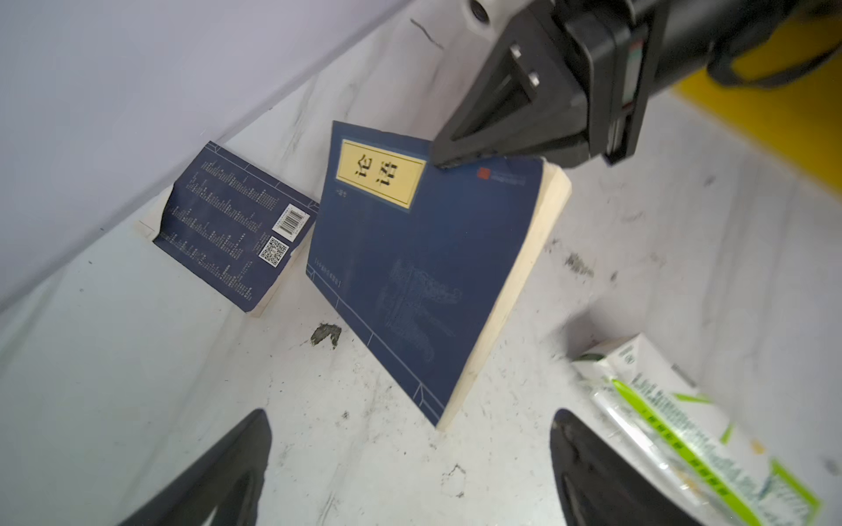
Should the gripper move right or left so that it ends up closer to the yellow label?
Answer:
left
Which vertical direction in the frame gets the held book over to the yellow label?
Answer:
up
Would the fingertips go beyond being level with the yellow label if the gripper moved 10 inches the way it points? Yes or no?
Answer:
yes
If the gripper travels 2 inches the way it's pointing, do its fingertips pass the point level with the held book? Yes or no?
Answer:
no
